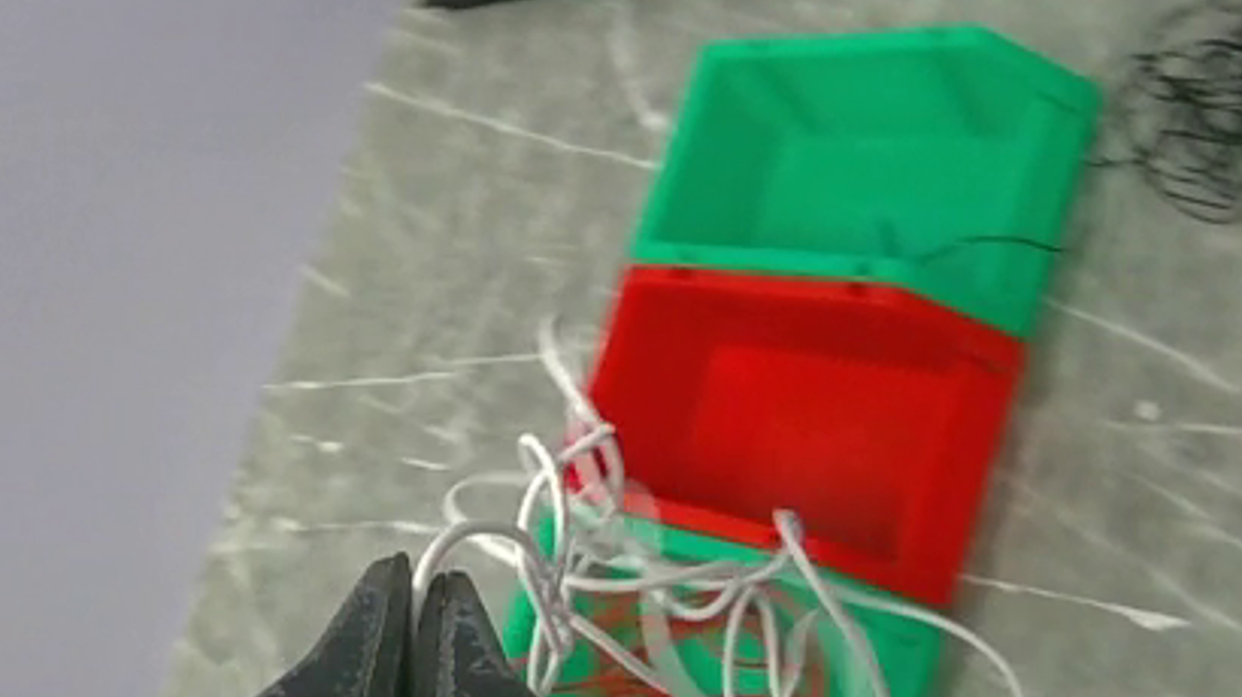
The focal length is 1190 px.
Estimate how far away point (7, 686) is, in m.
0.755
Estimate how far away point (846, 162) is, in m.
0.614
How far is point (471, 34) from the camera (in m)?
0.835
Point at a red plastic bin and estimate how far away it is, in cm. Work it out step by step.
Pixel: (837, 401)
Endpoints: (601, 351), (989, 469)
Size in pixels = sqrt((989 - 601)**2 + (469 - 351)**2) = 406 px
True size ~ 18.5 cm
Distance from the camera = focal length * true size / size in pixels = 1190 * 18.5 / 406 = 54.2 cm
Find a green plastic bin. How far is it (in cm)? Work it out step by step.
Pixel: (913, 159)
Endpoints: (679, 119), (1075, 196)
Size in pixels = sqrt((1075 - 679)**2 + (196 - 119)**2) = 403 px
True size ~ 18.6 cm
Distance from the camera = focal length * true size / size in pixels = 1190 * 18.6 / 403 = 54.9 cm
